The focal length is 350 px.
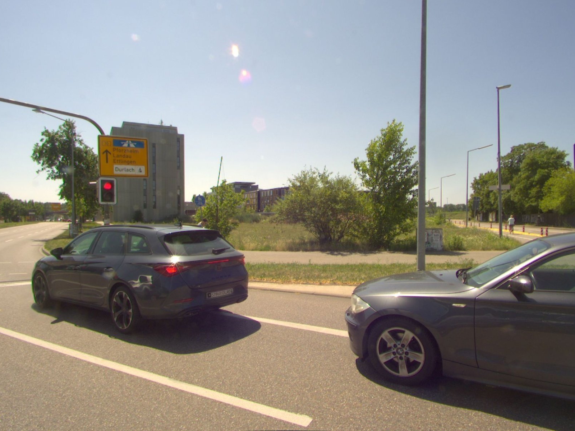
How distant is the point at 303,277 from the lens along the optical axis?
347 inches

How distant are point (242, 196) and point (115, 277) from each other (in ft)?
54.3

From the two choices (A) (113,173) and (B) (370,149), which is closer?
(A) (113,173)

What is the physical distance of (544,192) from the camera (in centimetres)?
5504

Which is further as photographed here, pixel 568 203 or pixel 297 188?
pixel 568 203

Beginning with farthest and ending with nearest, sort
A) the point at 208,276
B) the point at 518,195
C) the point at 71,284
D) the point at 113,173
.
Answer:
the point at 518,195
the point at 113,173
the point at 71,284
the point at 208,276

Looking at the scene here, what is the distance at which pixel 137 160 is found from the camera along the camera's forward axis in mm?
13740

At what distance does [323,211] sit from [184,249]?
12.4 meters

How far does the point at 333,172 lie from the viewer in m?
18.8

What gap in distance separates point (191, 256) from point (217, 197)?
15.4 meters

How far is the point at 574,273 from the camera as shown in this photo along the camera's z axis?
3788mm

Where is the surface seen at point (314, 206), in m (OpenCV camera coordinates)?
(1.36, -0.41, 17.48)

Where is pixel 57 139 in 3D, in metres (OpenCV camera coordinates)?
(-21.31, -6.74, 32.75)

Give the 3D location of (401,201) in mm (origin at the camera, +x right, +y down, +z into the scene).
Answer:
(5524, -645, 17139)

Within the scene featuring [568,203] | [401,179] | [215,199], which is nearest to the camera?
[401,179]

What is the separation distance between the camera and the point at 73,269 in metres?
5.54

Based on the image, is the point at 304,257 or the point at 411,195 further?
the point at 411,195

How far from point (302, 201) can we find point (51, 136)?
2560 centimetres

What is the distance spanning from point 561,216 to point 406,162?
50.0 m

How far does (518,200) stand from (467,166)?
2968 cm

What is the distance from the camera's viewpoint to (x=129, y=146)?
44.7ft

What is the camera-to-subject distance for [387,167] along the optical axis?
17.7m

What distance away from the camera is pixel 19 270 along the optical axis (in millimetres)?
11393
